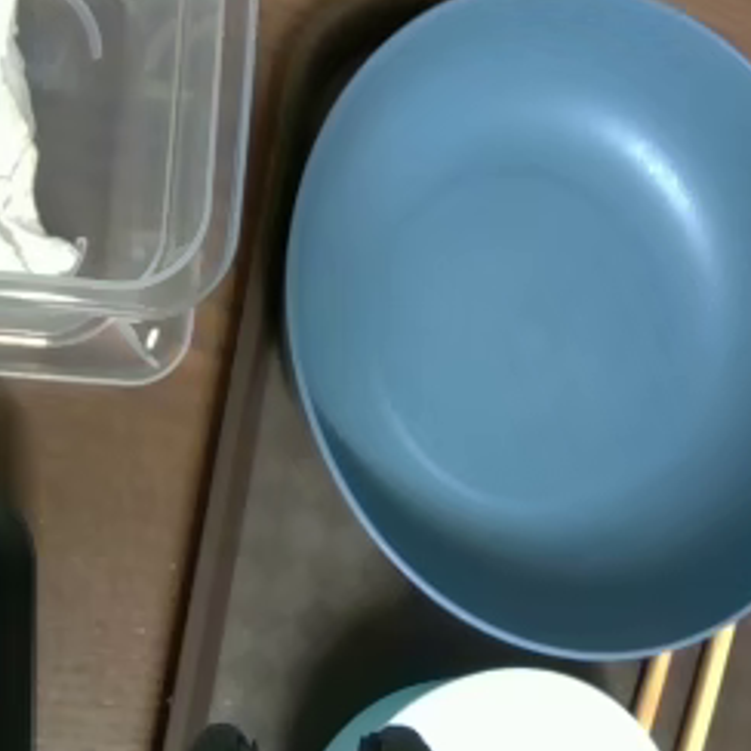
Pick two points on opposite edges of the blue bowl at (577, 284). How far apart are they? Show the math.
Real size ≈ 20.3 cm
Edge pixels: (426, 13), (729, 619)
Size in pixels = √((729 - 426)² + (619 - 13)²) = 678 px
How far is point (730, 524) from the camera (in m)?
0.326
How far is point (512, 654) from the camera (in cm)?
32.9
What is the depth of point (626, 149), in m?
0.341
